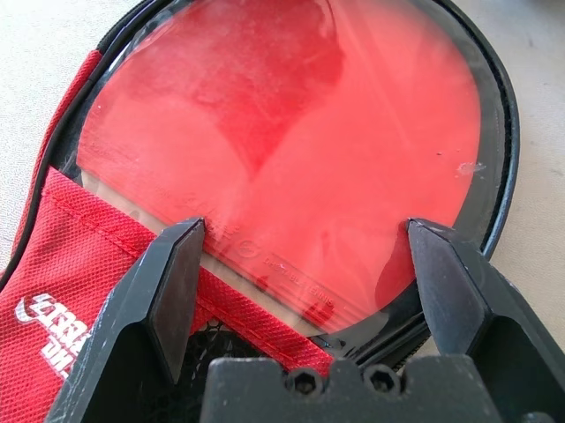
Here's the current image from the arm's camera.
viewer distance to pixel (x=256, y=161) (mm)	135
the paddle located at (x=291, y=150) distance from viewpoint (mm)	136
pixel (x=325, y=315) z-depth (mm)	122
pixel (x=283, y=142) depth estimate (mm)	137
